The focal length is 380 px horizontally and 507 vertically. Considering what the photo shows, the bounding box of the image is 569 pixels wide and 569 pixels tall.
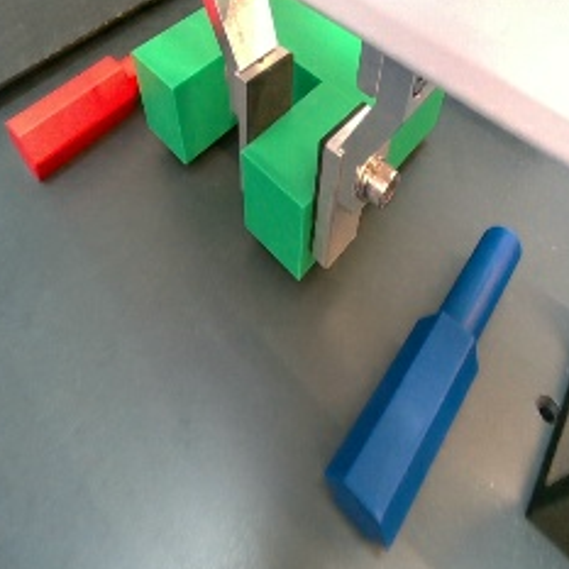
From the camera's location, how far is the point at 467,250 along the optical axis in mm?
165

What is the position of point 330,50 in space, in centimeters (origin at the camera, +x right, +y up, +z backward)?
(2.2, 8.2, -17.8)

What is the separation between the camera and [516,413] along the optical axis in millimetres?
133

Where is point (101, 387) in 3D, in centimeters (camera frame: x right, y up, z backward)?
(-6.5, -2.7, -13.2)

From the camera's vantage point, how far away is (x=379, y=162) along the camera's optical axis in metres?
0.12

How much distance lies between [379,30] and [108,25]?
218 mm

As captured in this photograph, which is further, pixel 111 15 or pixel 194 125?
pixel 111 15

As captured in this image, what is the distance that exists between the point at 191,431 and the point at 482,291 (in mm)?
106

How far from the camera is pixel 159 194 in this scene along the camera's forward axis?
0.17 meters

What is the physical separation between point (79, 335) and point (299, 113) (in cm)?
10.8

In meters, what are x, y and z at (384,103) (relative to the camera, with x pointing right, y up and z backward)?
(0.026, 0.036, -0.102)

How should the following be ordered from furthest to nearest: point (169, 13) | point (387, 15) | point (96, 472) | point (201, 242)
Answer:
1. point (169, 13)
2. point (201, 242)
3. point (96, 472)
4. point (387, 15)

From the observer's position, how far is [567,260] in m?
0.16

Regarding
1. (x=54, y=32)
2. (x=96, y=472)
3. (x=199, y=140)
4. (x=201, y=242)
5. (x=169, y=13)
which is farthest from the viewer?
(x=169, y=13)

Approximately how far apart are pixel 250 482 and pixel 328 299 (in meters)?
0.06

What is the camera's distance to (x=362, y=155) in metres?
0.11

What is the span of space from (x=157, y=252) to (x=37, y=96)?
11.8 cm

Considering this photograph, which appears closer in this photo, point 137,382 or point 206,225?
point 137,382

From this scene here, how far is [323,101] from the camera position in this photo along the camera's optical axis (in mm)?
159

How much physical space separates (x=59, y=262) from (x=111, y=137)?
0.201 ft

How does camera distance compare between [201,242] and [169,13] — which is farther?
[169,13]

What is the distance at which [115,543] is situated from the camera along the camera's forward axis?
0.364 feet

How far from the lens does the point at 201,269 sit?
0.16 meters
